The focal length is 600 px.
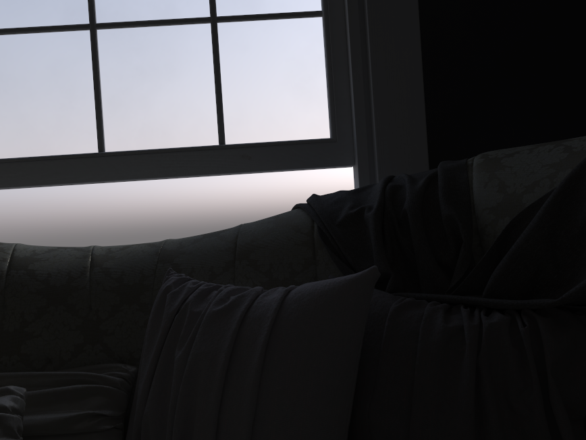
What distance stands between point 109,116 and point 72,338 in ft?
3.14

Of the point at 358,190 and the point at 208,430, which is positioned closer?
the point at 208,430

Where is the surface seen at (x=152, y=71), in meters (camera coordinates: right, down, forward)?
(-0.50, -0.53, 2.13)

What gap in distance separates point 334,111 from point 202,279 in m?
0.92

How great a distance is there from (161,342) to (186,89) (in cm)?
115

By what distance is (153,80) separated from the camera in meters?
2.13

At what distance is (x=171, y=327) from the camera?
125 centimetres

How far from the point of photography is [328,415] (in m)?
1.08

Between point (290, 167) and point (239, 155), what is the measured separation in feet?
0.61

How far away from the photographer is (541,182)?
1296mm

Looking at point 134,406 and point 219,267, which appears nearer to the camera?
point 134,406

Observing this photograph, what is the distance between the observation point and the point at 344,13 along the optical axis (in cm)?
215

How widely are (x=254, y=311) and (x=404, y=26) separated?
4.32 feet

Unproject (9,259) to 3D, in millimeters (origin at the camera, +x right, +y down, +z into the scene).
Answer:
(-745, 103, 1550)

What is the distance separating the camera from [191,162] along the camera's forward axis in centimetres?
211

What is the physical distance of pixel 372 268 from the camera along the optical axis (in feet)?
3.87

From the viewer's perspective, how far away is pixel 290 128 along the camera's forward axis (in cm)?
216

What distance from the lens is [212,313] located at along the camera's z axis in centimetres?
120

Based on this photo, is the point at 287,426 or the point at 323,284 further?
the point at 323,284

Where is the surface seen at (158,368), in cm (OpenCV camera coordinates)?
(-28, 30, 122)

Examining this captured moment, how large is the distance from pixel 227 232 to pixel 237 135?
0.62 meters

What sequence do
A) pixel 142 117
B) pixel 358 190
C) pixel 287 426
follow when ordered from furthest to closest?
pixel 142 117, pixel 358 190, pixel 287 426

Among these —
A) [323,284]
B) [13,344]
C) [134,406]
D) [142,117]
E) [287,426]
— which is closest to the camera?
[287,426]
